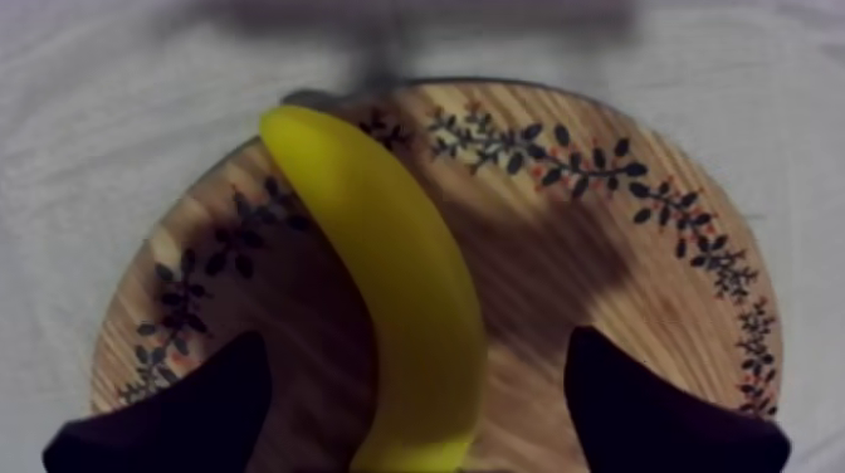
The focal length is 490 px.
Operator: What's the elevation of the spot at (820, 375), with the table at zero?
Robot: About 0 mm.
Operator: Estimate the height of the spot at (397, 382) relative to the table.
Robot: About 32 mm.
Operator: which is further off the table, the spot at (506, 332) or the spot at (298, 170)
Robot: The spot at (298, 170).
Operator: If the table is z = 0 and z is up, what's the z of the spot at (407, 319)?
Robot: About 37 mm.
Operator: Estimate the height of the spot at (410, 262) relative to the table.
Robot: About 37 mm.
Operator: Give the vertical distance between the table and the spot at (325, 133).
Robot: About 30 mm.
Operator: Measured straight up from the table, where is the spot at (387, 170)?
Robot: About 31 mm.
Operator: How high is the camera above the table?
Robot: About 156 mm.
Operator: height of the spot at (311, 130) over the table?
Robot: About 30 mm.
